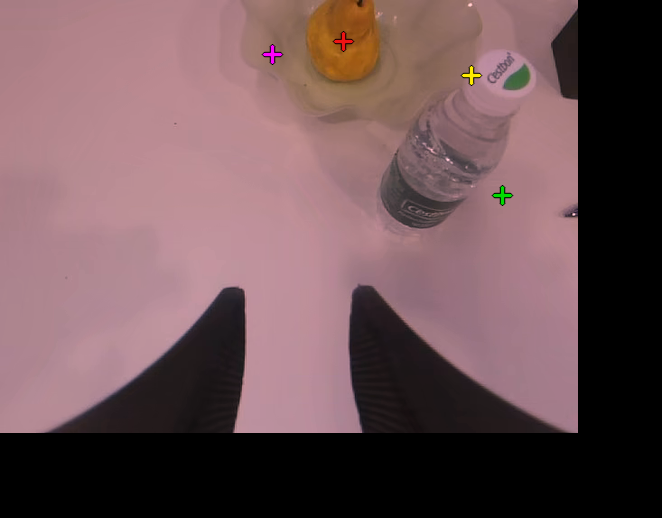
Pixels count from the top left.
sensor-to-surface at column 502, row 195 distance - 40 centimetres
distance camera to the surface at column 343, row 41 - 39 centimetres
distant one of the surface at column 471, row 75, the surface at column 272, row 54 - the surface at column 272, row 54
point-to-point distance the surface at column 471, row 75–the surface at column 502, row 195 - 20 centimetres
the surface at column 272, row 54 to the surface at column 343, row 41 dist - 7 centimetres
